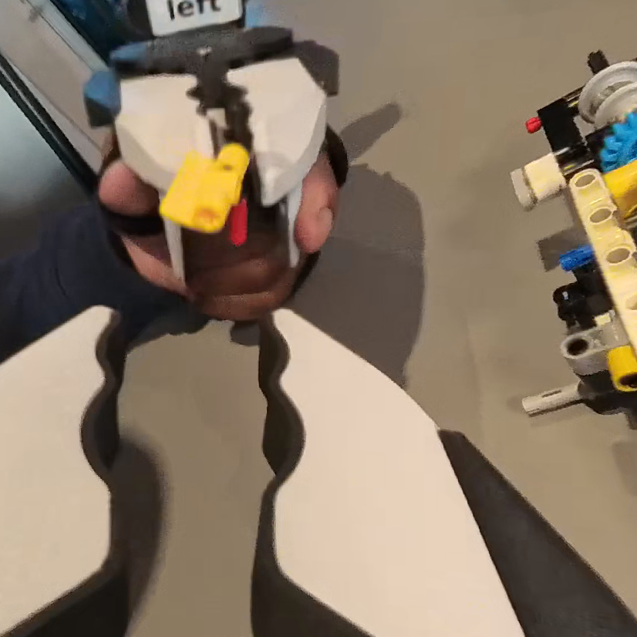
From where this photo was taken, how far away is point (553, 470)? 184 millimetres.
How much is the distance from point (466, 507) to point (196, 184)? 94 millimetres.
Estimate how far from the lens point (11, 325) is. 375 millimetres.
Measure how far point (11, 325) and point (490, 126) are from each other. 296 millimetres.
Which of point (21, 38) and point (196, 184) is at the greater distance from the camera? Point (21, 38).
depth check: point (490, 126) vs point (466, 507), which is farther Point (490, 126).
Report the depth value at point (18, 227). 795 millimetres.
